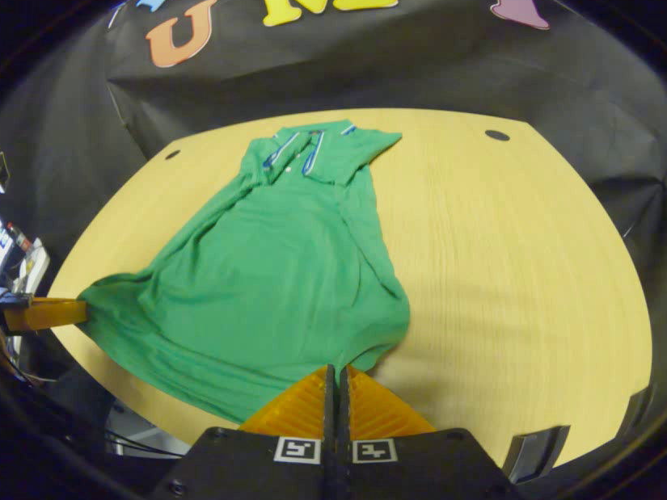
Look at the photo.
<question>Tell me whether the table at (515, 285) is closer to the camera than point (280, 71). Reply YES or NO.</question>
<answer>YES</answer>
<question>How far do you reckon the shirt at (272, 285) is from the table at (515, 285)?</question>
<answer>255mm</answer>
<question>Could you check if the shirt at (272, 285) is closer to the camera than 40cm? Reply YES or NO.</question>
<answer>YES</answer>
